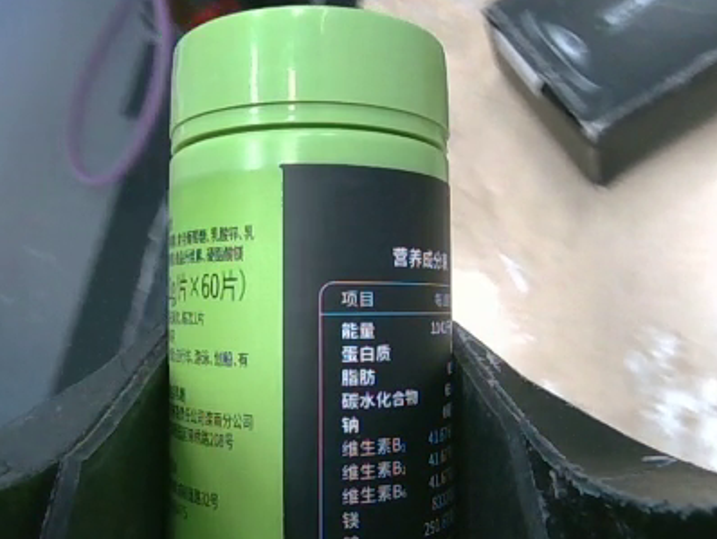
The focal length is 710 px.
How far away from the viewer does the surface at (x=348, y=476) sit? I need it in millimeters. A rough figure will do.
Approximately 100mm
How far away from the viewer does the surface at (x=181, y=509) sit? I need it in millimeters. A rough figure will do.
Approximately 108mm
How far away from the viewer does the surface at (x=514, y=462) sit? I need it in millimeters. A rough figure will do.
Approximately 92mm
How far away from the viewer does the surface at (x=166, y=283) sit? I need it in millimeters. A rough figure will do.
Approximately 427mm
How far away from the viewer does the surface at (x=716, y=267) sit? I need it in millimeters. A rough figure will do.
Approximately 327mm
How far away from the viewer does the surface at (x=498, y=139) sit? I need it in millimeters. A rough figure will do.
Approximately 390mm
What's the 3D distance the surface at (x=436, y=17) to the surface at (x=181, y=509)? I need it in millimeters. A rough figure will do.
Approximately 389mm
